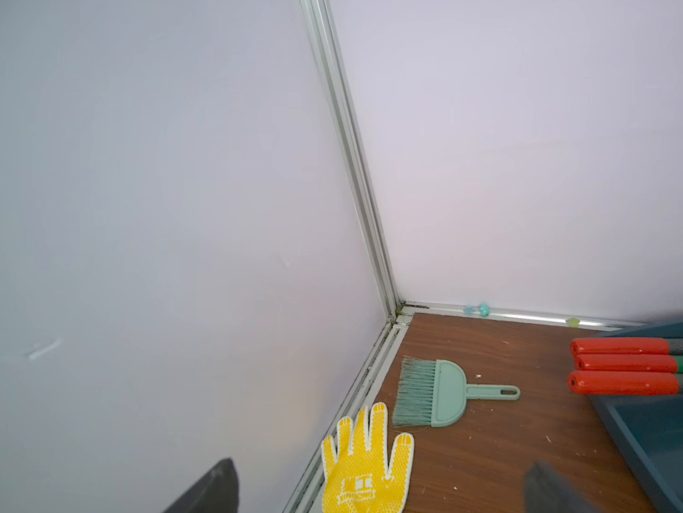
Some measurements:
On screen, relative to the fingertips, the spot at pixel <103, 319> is higher.
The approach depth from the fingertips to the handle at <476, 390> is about 31.2 centimeters.
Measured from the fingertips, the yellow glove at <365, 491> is 37.8 centimeters away.
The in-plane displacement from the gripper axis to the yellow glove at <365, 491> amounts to 1.5 centimeters left and 32.2 centimeters down.
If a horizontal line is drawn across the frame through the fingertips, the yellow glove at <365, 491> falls below it.
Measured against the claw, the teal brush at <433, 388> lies right.
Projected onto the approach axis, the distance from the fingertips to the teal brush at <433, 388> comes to 33.0 centimeters.
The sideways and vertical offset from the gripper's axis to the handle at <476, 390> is 15.8 centimeters right and 26.7 centimeters down.
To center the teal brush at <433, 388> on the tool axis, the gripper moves 9.4 centimeters right and 28.0 centimeters down.
